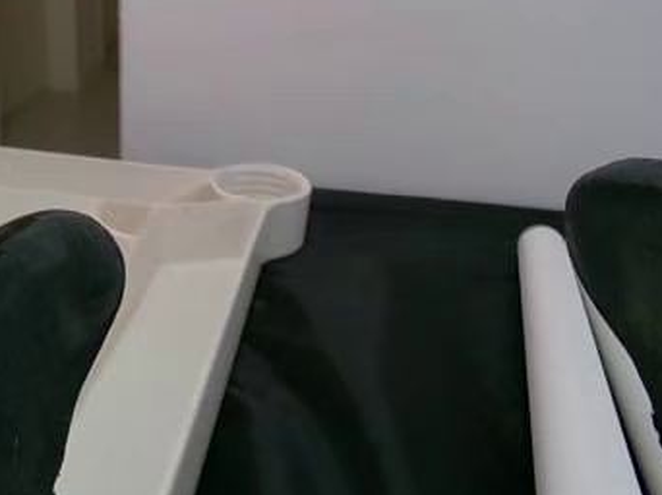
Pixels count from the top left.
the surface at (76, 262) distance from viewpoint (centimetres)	8.7
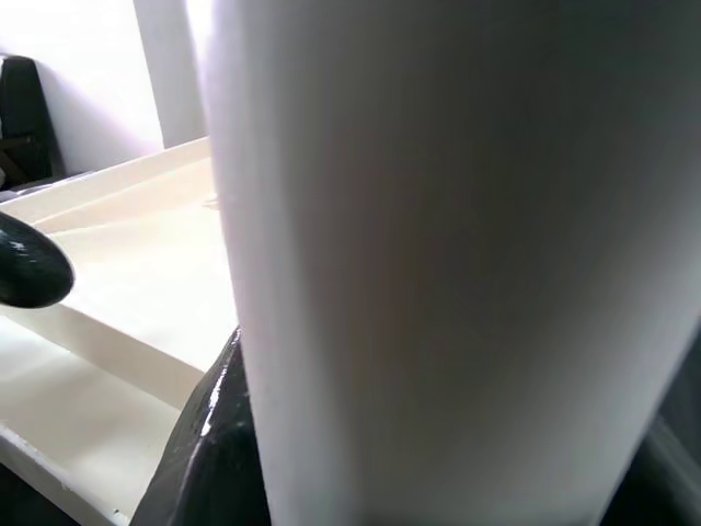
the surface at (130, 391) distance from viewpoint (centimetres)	19.4
